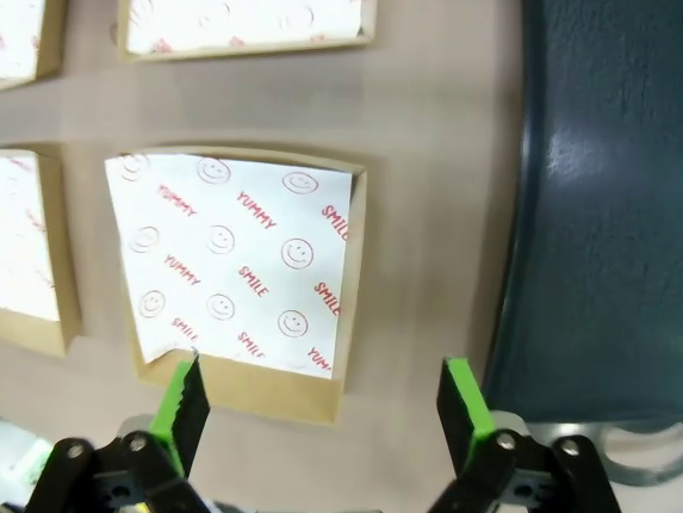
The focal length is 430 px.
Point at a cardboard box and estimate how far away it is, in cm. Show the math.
Position in the image: (235, 259)
Opposite edges: (124, 273), (357, 291)
Apparent size = √((357 - 124)² + (291 - 273)²) = 234 px
Physical size ≈ 13.1 cm
Depth = focal length × physical size / apparent size = 430 × 13.1 / 234 = 24.1 cm
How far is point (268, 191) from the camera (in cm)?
21.8
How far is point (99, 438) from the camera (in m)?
0.323
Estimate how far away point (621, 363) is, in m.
0.210
